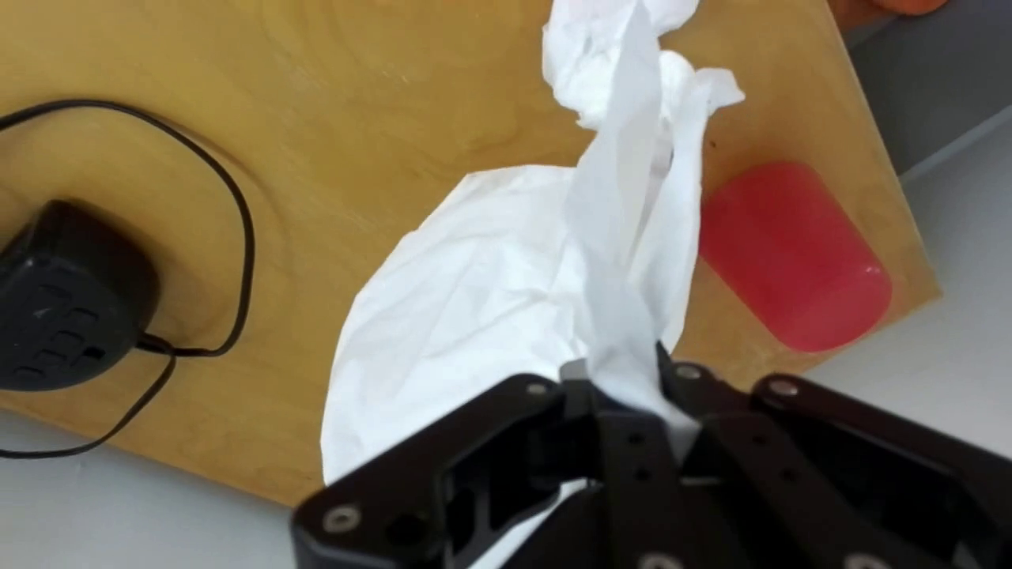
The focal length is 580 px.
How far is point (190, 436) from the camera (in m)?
0.390
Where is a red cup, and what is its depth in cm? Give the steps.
Position in the image: (794, 257)
Endpoints: (728, 182), (866, 333)
Span in the image = √((866 - 728)² + (333 - 182)²) = 205 px
Real span ≈ 10.3 cm
Distance = focal length · real span / span in the image = 580 · 10.3 / 205 = 29.1 cm
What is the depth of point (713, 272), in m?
0.366
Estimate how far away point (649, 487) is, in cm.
8.5
